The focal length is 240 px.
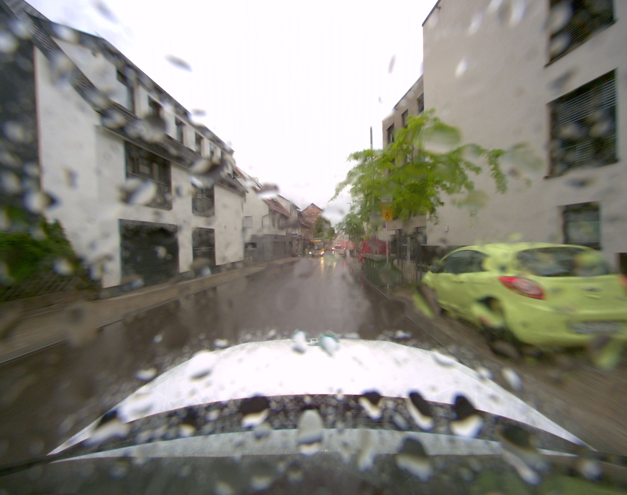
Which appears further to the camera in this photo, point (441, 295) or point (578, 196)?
point (578, 196)

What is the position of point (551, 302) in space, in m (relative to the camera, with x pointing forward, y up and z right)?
(2.94, -0.66, 2.86)

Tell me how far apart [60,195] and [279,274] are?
9.29 meters

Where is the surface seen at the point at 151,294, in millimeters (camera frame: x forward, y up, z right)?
(8499, -1618, -5688)

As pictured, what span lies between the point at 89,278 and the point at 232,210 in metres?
10.7

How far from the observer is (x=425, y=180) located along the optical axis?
724 centimetres

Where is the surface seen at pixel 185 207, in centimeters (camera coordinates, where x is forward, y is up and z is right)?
(1184, 190, -625)

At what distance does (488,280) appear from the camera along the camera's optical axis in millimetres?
3508

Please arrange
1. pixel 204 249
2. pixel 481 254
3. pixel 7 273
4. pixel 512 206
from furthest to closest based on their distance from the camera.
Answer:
pixel 204 249 > pixel 512 206 > pixel 7 273 > pixel 481 254

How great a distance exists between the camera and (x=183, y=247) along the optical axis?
11.7 metres

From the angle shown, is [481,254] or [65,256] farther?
[65,256]

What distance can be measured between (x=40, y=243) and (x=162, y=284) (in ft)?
15.7

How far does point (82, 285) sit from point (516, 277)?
33.5 feet

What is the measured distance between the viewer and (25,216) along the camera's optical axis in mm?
7845

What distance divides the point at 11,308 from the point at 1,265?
1124 mm

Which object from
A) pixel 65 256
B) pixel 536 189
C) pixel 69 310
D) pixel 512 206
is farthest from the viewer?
pixel 512 206

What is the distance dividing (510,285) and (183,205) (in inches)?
496

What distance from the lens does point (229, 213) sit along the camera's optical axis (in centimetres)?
1670

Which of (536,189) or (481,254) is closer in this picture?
(481,254)

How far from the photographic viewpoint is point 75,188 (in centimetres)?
764

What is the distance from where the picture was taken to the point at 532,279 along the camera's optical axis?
308 cm

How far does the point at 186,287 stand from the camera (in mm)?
10094

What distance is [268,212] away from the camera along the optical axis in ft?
87.6
